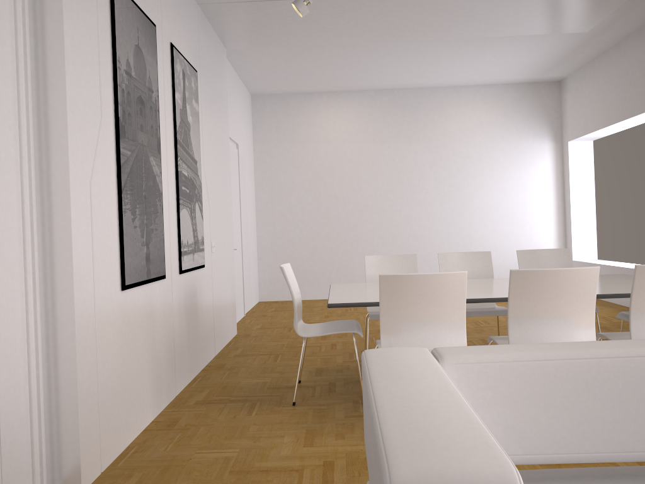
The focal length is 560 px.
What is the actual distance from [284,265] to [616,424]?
2.99m

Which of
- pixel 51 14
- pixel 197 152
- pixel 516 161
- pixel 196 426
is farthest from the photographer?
pixel 516 161

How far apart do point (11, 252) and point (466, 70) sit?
7463 millimetres

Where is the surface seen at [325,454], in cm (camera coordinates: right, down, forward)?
(2, 117, 292)

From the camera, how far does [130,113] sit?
3.34 meters

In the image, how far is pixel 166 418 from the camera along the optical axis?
3609 millimetres

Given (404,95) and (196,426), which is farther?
(404,95)

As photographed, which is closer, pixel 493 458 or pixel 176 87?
pixel 493 458

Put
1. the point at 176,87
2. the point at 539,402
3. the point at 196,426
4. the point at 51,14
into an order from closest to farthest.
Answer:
the point at 539,402
the point at 51,14
the point at 196,426
the point at 176,87

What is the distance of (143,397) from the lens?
135 inches

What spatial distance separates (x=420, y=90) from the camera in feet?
30.8

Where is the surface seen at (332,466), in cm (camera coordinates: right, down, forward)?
(5, 117, 278)

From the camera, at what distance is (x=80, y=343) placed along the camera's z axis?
2.63 metres

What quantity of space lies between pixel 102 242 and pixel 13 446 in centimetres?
103

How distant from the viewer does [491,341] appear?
3.45 m

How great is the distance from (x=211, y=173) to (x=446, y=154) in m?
5.05

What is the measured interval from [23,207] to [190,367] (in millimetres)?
2369

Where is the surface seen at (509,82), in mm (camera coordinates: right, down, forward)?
(3107, -2453, 9259)

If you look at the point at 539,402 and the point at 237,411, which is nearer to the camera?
the point at 539,402

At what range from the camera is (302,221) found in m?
9.45

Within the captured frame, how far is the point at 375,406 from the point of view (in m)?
1.04

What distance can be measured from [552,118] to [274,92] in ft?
15.3

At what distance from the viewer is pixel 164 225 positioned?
3957 mm
